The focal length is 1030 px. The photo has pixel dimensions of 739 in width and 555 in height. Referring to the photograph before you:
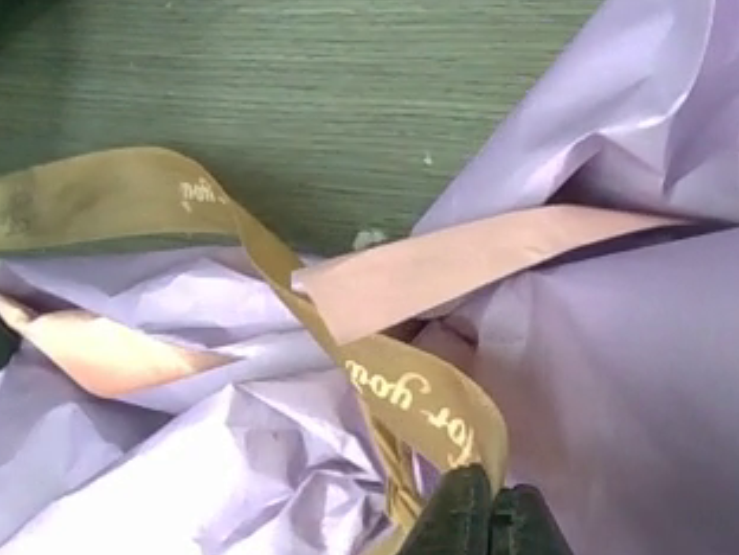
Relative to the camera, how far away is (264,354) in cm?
24.0

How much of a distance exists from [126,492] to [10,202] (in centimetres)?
14.8

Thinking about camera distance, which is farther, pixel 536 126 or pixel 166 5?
pixel 166 5

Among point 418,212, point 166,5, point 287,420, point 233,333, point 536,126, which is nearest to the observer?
point 536,126

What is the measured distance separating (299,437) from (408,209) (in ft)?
0.289

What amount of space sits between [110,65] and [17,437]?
11.7cm

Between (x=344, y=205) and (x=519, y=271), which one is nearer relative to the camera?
(x=519, y=271)

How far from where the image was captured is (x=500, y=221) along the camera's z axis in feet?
0.519

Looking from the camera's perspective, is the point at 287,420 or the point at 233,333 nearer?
the point at 287,420

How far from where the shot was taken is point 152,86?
12.75 inches

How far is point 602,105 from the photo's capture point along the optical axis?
0.518 feet

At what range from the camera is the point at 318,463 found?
211 mm

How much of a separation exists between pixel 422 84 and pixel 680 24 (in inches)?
5.21

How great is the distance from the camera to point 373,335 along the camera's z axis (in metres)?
0.166

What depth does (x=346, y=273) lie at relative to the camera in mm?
167

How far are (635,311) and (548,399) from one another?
1.9cm

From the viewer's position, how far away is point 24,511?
0.274 m

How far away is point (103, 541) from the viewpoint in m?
0.226

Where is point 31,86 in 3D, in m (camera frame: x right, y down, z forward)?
(-0.104, -0.059, 0.347)

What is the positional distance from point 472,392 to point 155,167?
0.599 feet

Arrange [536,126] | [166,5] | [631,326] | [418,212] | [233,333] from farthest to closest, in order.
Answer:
[166,5], [418,212], [233,333], [536,126], [631,326]

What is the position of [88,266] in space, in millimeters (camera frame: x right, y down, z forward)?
(-73, -2, 285)

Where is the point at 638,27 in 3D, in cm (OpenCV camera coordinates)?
(4.2, -3.8, 15.8)
